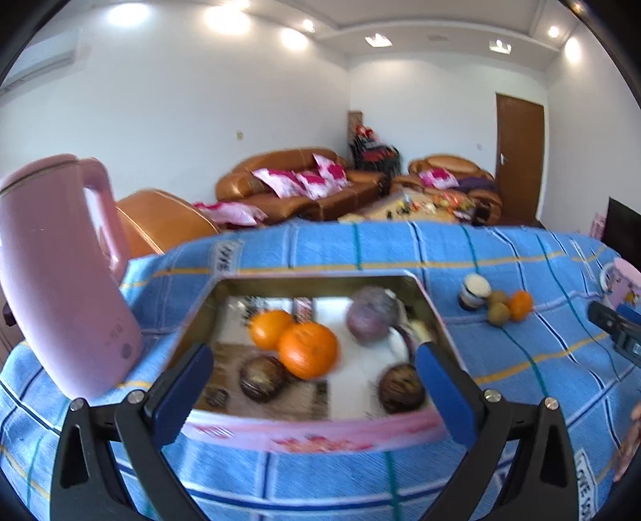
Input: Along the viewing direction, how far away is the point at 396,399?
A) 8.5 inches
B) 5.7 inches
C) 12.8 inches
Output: B)
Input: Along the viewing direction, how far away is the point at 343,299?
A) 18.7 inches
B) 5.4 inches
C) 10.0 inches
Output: C)
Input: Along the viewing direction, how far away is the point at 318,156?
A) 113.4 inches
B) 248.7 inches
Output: A)
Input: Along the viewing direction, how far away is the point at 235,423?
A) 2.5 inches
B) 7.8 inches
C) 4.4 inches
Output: C)
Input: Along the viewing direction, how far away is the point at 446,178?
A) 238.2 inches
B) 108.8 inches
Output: B)
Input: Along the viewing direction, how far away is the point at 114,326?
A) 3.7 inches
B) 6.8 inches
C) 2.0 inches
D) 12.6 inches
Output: B)
